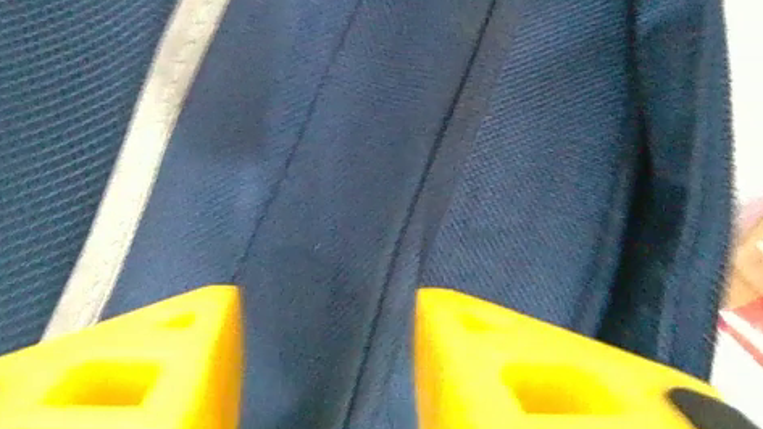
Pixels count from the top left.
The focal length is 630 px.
in gripper frame, up/down to the student bag at pixel <341, 63>?
up: 0.015 m
To get my fingers lined up with the student bag at pixel <341, 63>, which way and how far do I move sideways?
right: 0.002 m
What's the z-distance of the student bag at pixel <341, 63> from the camera?
0.141 m
